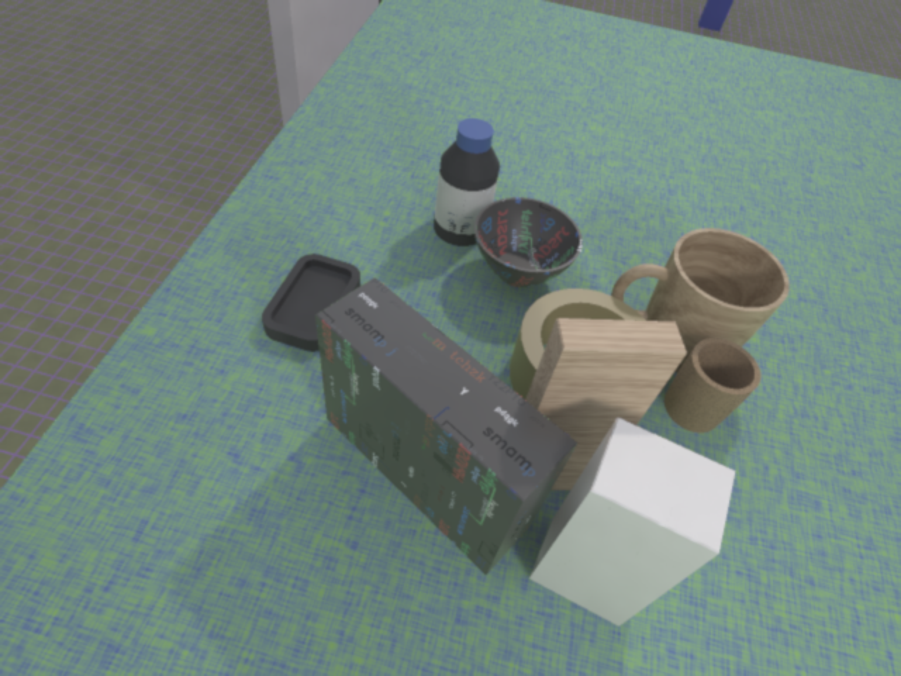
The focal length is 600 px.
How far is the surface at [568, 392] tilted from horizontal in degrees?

90

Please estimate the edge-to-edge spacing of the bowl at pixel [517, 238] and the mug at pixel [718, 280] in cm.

4

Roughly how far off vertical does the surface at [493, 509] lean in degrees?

0

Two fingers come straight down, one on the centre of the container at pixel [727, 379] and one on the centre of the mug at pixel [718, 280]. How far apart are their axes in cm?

7

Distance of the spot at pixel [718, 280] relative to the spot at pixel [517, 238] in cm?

18

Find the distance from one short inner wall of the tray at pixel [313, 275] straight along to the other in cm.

7

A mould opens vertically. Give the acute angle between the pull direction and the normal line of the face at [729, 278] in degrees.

87

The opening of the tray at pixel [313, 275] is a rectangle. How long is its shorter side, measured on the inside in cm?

4

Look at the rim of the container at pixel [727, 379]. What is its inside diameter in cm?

4

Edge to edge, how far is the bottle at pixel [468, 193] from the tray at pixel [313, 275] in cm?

9

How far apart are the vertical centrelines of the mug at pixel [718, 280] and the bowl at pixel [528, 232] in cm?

15

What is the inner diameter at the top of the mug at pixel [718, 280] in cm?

8

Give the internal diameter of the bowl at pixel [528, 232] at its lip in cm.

9

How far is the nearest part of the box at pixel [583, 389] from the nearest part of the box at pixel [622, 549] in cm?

2

